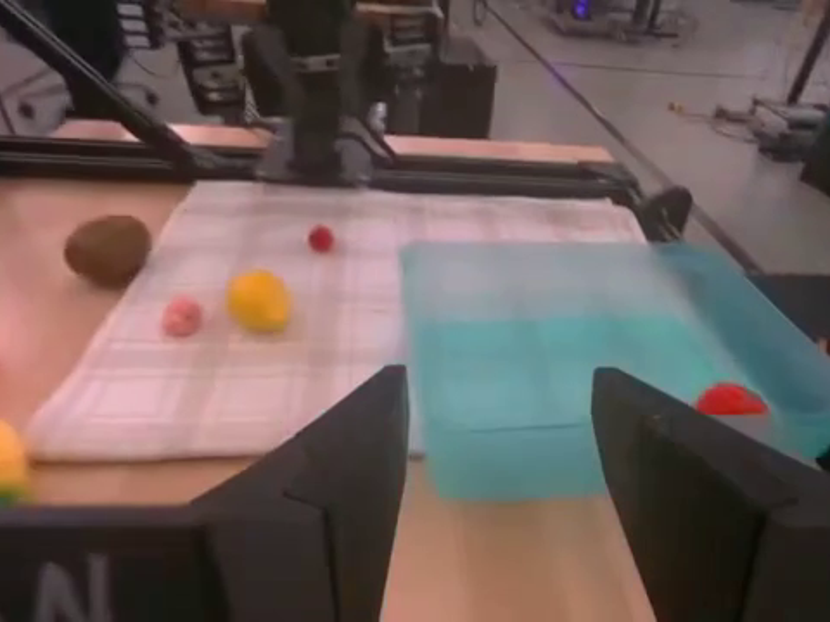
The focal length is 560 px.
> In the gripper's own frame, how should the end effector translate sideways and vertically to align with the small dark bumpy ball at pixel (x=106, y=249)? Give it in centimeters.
To line the gripper up with the small dark bumpy ball at pixel (x=106, y=249) in its own frame, it should move 27.5 cm to the left and 5.7 cm down.
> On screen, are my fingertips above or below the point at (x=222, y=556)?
In the camera image, the fingertips are above the point at (x=222, y=556).
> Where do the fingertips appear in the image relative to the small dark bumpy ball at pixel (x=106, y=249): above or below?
In the image, the fingertips are below the small dark bumpy ball at pixel (x=106, y=249).
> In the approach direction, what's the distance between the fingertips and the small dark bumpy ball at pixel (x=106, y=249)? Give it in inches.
13.2 in in the pointing direction.
